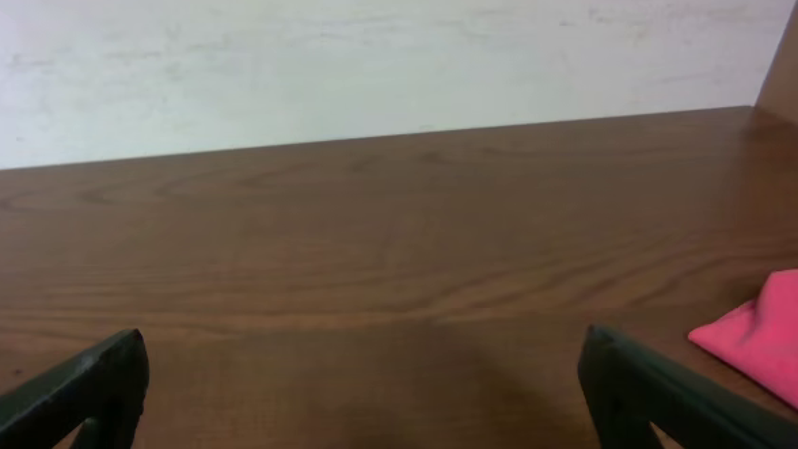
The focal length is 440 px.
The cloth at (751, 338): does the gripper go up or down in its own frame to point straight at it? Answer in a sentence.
It's down.

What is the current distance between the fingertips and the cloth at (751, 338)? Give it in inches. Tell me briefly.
Roughly 11.4 in.

